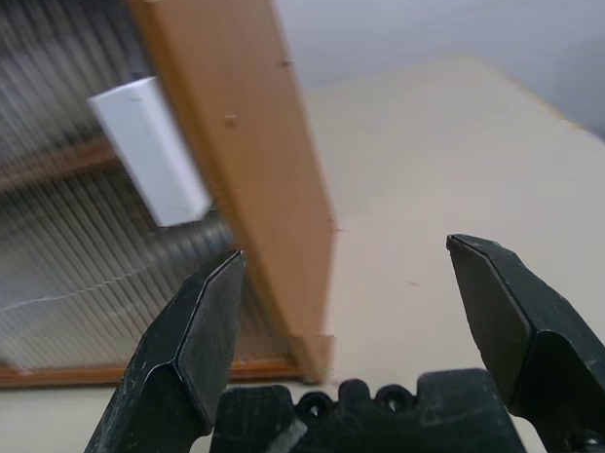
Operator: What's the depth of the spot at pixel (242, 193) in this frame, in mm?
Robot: 160 mm
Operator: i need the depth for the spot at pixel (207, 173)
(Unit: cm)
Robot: 15.2 cm
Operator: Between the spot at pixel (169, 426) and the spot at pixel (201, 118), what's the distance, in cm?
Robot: 10.5 cm
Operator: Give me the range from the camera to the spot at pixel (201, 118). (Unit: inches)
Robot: 5.5 in
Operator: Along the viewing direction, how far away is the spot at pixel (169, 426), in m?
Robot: 0.065 m
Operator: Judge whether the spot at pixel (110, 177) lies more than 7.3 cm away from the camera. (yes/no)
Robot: yes
